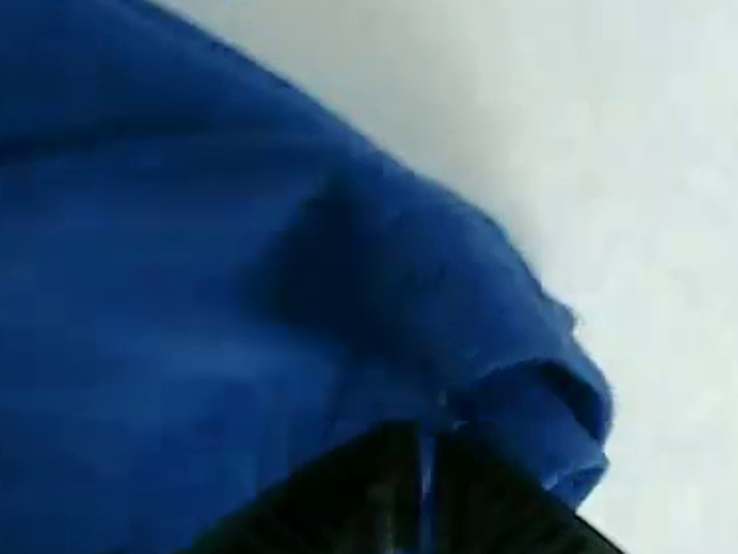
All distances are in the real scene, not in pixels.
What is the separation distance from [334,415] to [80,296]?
4.7 centimetres

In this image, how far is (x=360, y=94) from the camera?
15.9 cm

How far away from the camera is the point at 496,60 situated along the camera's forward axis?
156 mm

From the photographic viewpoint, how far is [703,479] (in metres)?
0.170

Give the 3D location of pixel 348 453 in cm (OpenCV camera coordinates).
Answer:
(-0.3, 2.4, 12.4)

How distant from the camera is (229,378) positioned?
6.31 inches

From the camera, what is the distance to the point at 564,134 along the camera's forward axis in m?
0.158

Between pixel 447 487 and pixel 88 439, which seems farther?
pixel 88 439

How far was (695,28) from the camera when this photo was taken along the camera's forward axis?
0.153 m

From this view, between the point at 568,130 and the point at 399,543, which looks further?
the point at 568,130

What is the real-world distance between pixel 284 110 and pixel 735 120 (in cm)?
7.9

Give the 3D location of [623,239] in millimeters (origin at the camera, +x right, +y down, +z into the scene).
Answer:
(47, -7, 161)

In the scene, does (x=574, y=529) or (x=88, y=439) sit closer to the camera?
(x=574, y=529)

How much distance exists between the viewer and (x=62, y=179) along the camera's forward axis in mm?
152

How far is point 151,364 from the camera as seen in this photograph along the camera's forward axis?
158 millimetres

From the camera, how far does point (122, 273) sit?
15.5cm

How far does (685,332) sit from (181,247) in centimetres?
9.3

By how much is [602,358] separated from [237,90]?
8.1cm

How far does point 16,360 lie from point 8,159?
3.3 centimetres

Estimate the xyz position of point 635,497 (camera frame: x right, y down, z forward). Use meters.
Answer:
(0.053, 0.044, 0.172)

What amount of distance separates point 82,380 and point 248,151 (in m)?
0.048
